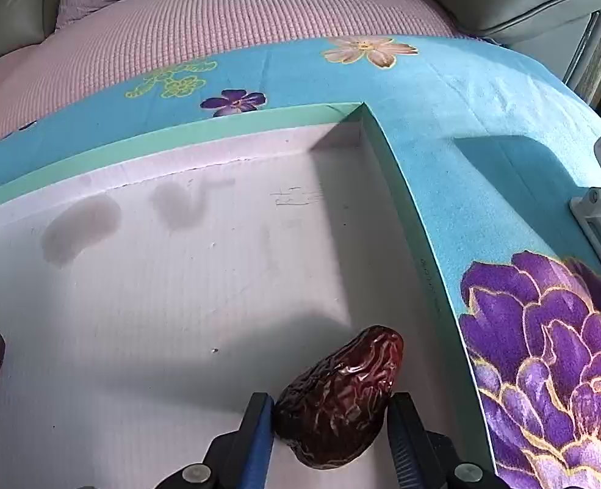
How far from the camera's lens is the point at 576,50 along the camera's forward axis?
15.10 inches

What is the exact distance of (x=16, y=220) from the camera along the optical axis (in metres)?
0.210

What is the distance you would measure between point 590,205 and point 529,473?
0.530ft

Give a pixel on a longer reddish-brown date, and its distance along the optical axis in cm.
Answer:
(341, 398), 10.5 cm

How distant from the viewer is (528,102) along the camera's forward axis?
0.248 m

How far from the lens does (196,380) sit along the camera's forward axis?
5.52 inches

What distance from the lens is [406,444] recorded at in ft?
0.274

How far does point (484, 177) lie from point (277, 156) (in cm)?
12.0

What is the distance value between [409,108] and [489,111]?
0.062m

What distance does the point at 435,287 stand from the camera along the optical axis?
0.133 metres

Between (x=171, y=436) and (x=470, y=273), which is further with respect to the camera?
(x=470, y=273)

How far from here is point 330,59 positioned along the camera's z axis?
28.8 cm

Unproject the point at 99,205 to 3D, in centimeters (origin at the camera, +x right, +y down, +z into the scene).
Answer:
(-12.2, -2.8, 20.6)

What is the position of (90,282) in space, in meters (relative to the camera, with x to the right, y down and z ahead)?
(-0.110, 0.016, 0.173)

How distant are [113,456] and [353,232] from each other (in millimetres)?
148

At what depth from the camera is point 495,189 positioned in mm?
189

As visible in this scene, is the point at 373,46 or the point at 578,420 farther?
the point at 373,46

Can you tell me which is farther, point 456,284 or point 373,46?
point 373,46
